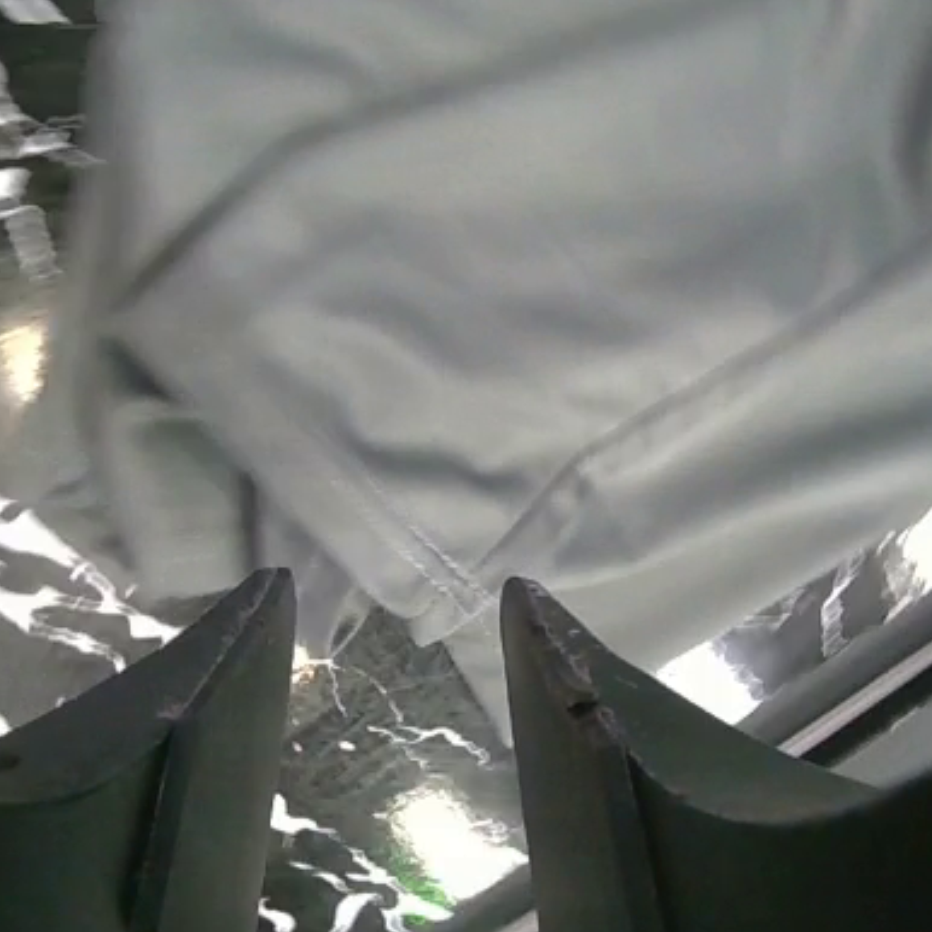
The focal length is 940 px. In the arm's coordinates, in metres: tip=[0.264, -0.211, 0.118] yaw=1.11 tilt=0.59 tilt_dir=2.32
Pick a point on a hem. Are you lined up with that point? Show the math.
Hem: pixel (402, 566)
Going straight down, the gripper lands at: (308, 423)
Offset right in the image ≈ 0.027 m
Offset up in the image ≈ -0.045 m
Image right, in the arm's axes = (cos(yaw), sin(yaw)) = (cos(1.11), sin(1.11)) = (0.445, 0.896)
Image up, in the arm's axes = (-sin(yaw), cos(yaw)) = (-0.896, 0.445)
Move = offset right × image right + offset up × image up = 0.027 × (0.445, 0.896) + (-0.045) × (-0.896, 0.445) = (0.052, 0.004) m
Goal = tip + move = (0.264, -0.211) + (0.052, 0.004) = (0.316, -0.207) m
Length of the move = √(0.052² + 0.004²) = 0.052 m
Lined up (within 0.02 m)? 0.052 ≥ 0.02, so no
